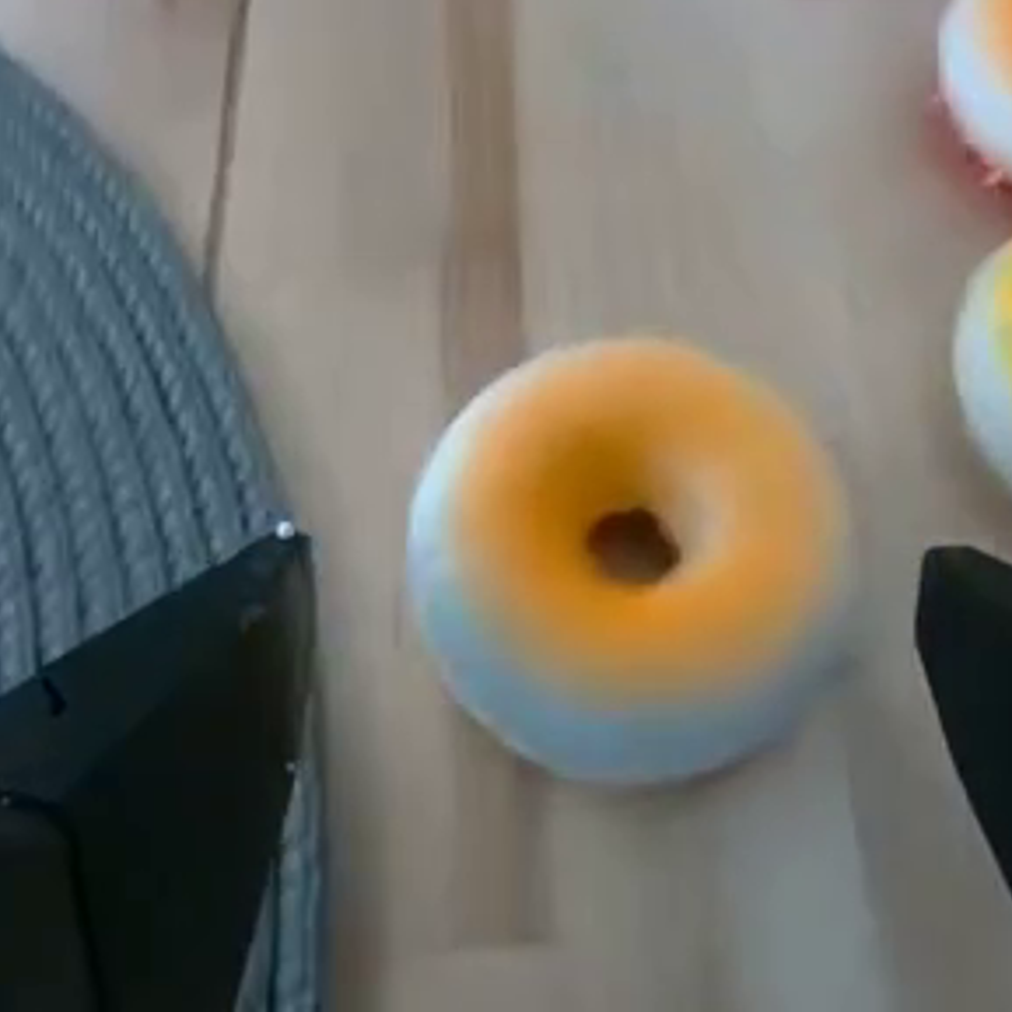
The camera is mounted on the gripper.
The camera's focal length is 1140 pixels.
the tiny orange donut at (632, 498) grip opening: 4.5 cm
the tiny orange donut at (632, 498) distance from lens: 12.6 cm
